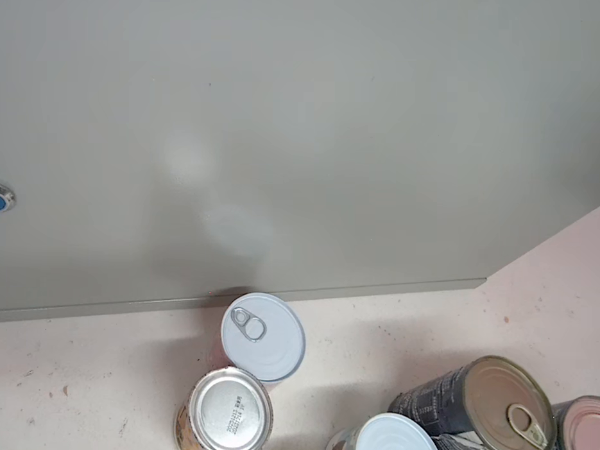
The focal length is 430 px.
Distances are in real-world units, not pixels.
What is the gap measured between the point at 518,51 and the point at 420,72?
1.93 inches

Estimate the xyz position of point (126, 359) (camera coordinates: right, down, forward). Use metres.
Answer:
(-0.157, 0.114, 0.359)

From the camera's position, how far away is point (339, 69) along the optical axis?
0.23 meters

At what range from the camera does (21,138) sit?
0.19 meters

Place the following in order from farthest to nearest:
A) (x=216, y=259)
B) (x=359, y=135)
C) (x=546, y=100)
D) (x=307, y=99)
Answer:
1. (x=216, y=259)
2. (x=546, y=100)
3. (x=359, y=135)
4. (x=307, y=99)

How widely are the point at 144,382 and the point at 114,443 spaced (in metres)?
0.05

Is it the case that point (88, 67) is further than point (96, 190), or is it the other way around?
point (96, 190)

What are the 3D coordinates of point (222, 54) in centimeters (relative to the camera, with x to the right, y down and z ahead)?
(-3.6, -7.0, 19.6)

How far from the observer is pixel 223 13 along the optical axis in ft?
0.59

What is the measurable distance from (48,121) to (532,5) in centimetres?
22.5

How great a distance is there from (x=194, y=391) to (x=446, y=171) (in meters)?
0.23

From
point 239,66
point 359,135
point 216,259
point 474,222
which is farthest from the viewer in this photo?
point 474,222

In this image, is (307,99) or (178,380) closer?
(307,99)

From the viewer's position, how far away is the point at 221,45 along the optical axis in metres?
0.19

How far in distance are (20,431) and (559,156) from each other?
445 millimetres

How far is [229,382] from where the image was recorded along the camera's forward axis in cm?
31.5

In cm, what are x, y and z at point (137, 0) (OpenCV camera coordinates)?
(-6.3, -8.0, 16.4)

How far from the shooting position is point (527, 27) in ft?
0.80

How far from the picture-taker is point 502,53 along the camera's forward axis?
0.25 meters

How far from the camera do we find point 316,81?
22.7 cm

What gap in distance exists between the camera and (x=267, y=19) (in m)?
0.19

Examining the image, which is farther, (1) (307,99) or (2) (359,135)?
(2) (359,135)

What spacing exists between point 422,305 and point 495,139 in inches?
9.71
